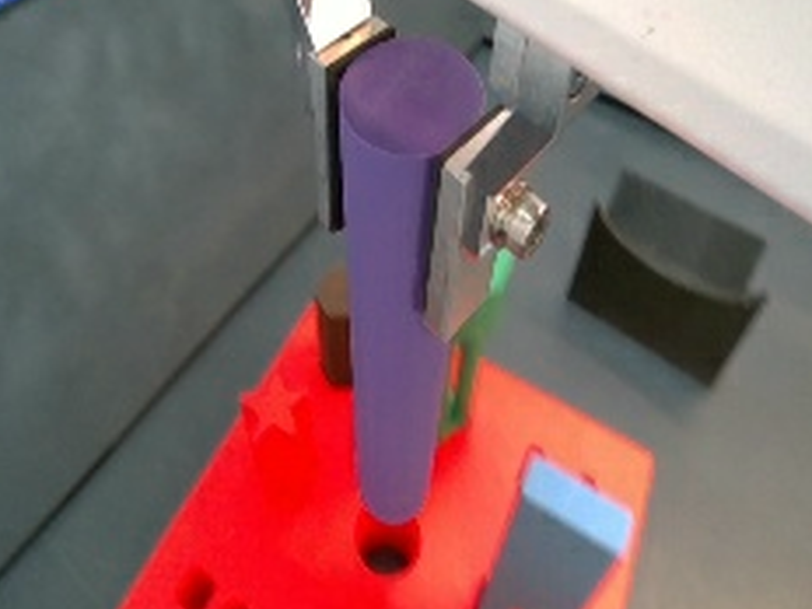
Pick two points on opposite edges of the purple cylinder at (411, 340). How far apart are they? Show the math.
Real size ≈ 16.0 cm
Opposite edges: (411, 40), (411, 516)
Size in the image = 516 - 40 = 476 px
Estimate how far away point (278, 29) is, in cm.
47.2
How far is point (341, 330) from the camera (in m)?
0.320
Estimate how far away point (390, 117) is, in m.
0.125
